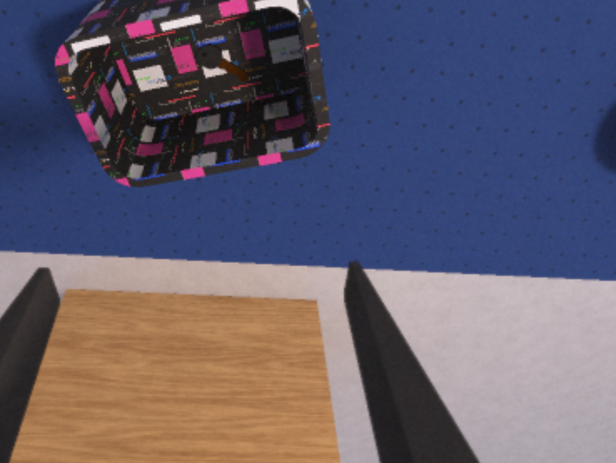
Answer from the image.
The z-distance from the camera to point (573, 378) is 214.7 cm.
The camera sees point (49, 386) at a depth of 127.2 cm.
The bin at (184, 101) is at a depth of 35.1 cm.
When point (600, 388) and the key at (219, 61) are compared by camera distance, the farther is point (600, 388).
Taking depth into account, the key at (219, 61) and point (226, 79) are 1.7 cm apart.
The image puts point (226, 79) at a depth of 34.2 cm.
